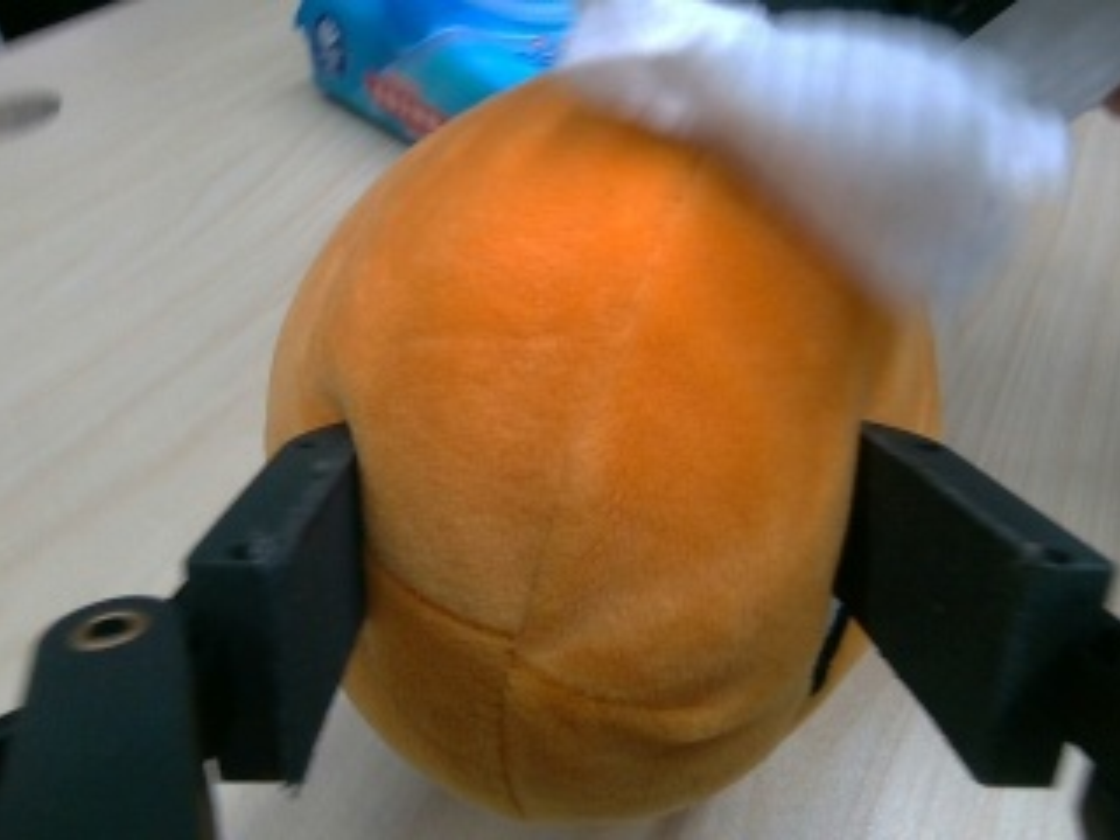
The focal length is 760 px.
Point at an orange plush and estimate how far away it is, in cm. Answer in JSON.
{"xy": [603, 358], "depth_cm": 7.9}
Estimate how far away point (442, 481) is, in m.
0.081
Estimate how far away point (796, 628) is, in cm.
8.4
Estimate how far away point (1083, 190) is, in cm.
30.6
